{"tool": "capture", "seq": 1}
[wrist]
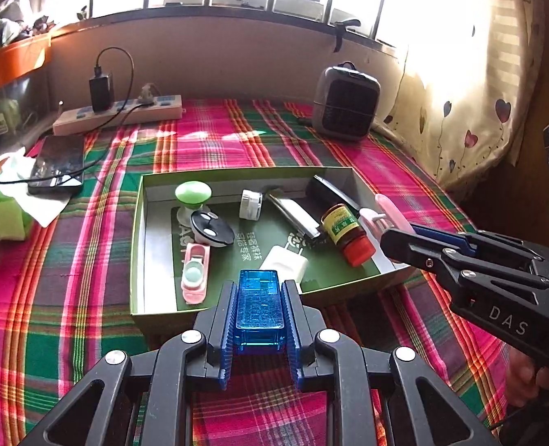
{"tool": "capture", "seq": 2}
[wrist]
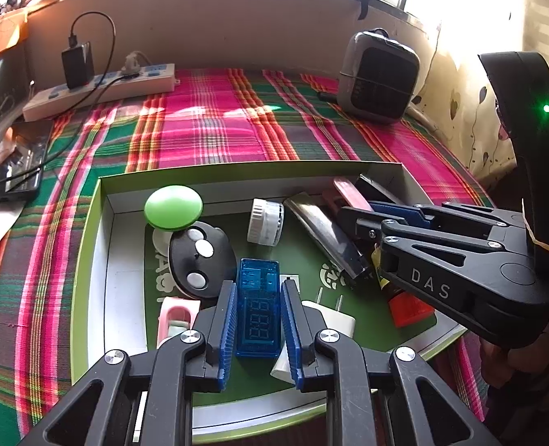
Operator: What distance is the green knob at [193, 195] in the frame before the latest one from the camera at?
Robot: Roughly 21.4 centimetres from the viewpoint.
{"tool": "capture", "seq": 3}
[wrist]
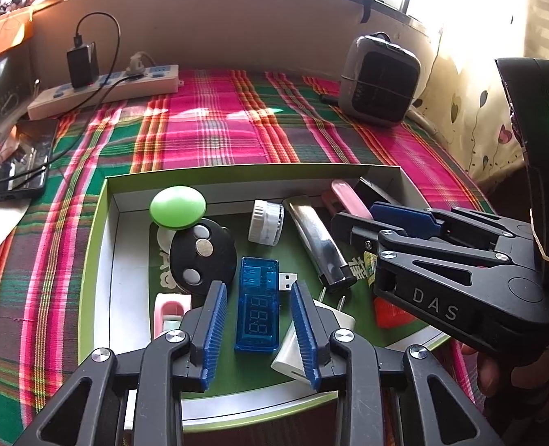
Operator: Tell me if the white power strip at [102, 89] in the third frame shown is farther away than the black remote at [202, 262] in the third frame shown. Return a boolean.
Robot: True
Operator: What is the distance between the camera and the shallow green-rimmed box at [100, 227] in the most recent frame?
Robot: The camera is 12.3 centimetres from the shallow green-rimmed box at [100, 227] in the most recent frame.
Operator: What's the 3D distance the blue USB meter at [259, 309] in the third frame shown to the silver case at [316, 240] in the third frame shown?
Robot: My estimate is 6.5 centimetres.
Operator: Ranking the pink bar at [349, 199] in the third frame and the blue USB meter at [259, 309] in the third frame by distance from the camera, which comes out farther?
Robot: The pink bar is further.
